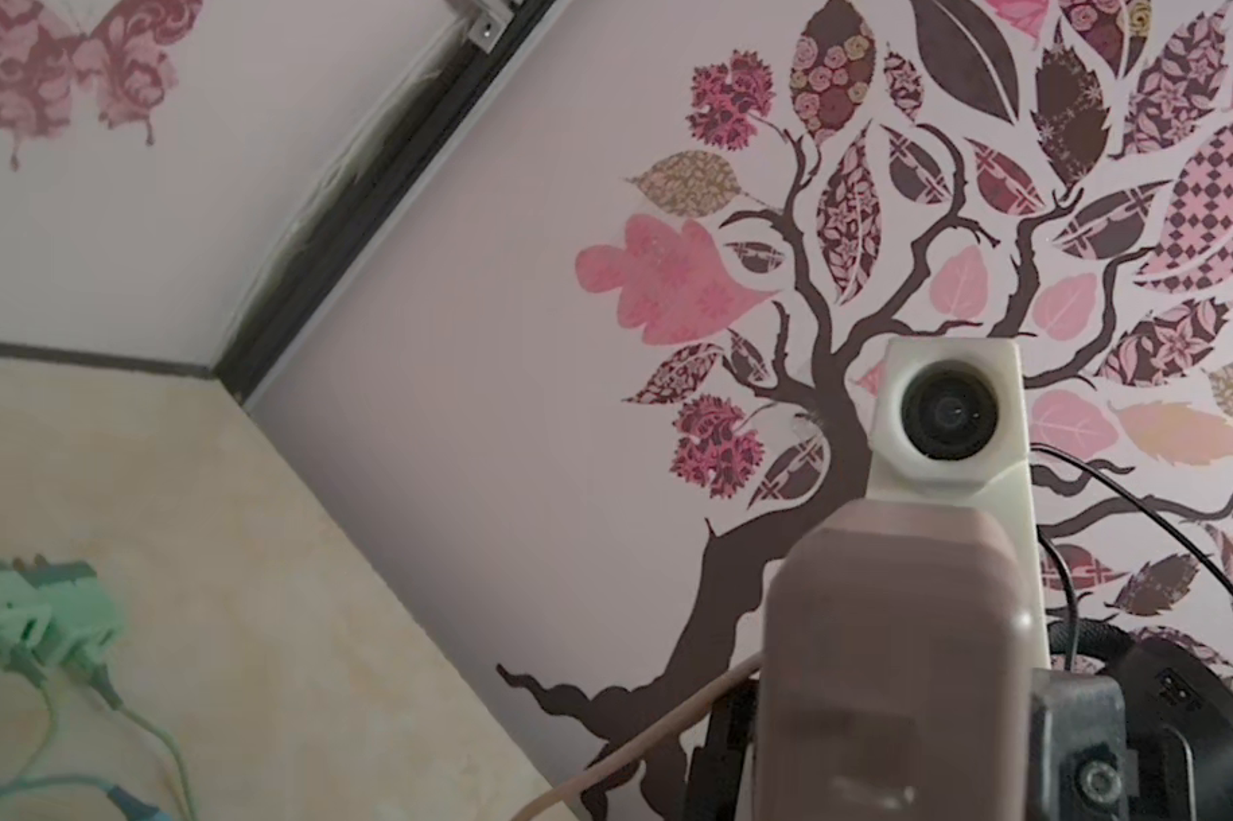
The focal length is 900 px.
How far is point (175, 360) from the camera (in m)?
0.836
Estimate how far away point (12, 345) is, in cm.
68.7
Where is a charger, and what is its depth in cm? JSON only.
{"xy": [886, 753], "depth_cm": 9.2}
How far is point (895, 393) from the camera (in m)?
0.214
